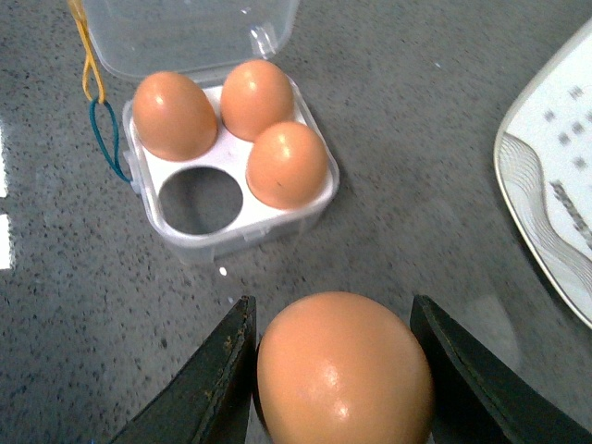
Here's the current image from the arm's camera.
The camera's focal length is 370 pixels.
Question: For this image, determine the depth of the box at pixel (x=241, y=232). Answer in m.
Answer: 0.179 metres

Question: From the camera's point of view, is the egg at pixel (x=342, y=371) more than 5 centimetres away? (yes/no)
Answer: yes

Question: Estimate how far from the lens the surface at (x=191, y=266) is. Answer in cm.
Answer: 20.1 centimetres

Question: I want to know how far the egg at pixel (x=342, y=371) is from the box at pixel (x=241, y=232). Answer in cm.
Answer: 11.5 centimetres

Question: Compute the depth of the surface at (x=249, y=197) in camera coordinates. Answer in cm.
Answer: 18.8 centimetres

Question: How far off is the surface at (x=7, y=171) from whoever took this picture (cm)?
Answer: 21.0 centimetres

